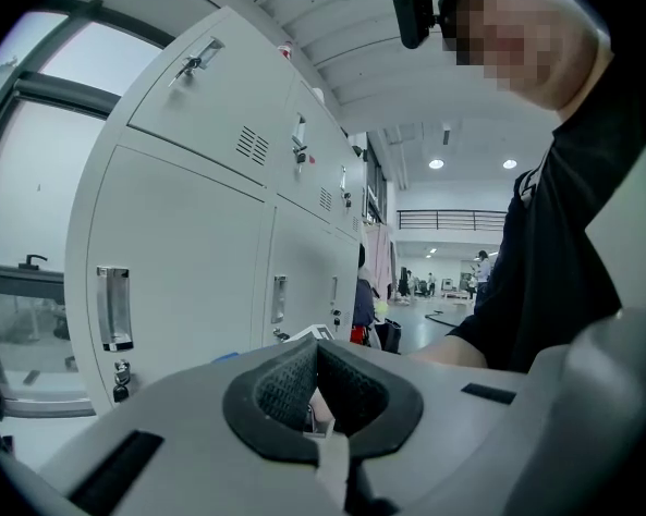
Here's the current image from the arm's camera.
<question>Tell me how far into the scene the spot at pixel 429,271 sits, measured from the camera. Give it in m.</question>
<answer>about 4.60 m</answer>
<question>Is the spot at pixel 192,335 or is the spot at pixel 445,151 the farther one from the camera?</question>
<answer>the spot at pixel 445,151</answer>
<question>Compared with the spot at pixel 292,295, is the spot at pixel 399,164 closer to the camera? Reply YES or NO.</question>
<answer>NO</answer>
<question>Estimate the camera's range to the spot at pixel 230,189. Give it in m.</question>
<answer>about 0.24 m</answer>
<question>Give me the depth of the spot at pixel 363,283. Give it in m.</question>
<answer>about 1.28 m</answer>
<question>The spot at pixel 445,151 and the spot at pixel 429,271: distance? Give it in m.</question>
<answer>about 3.48 m</answer>
